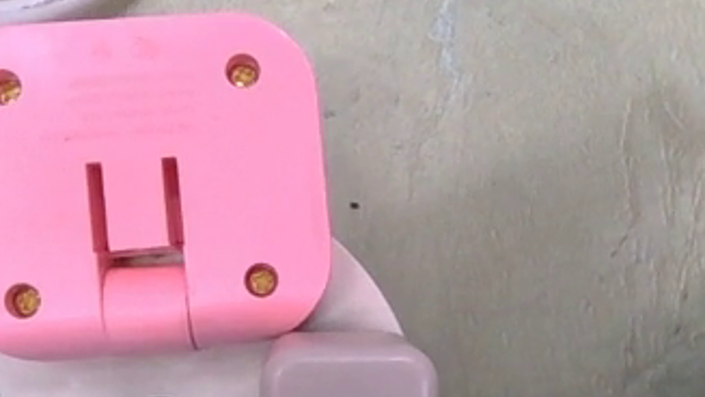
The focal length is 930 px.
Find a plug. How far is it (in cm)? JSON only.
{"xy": [346, 380], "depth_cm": 13.1}
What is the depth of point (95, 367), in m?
0.169
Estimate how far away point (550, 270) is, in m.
0.230
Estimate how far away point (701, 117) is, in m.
0.243
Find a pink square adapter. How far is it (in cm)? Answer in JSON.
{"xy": [123, 130], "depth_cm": 15.7}
